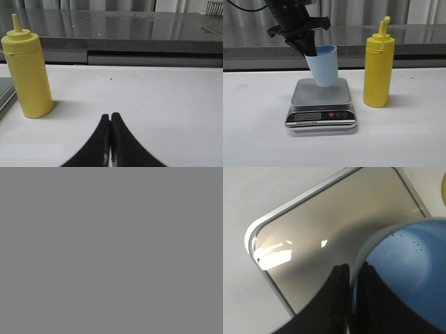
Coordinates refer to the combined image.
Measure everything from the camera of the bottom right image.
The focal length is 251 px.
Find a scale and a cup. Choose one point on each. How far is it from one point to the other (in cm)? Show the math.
Scale: pixel (337, 220), depth ≈ 20.1 cm
Cup: pixel (445, 282), depth ≈ 17.1 cm
Offset in the image plane ≈ 8.6 cm
Depth offset = 20.1 − 17.1 = 3.0 cm
Straight-line distance = √(offset in the image plane² + depth offset²) = √(8.6² + 3.0²) = 9.1 cm
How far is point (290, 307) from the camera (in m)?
0.20
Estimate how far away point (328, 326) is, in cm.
7.0
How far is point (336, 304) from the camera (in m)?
0.08
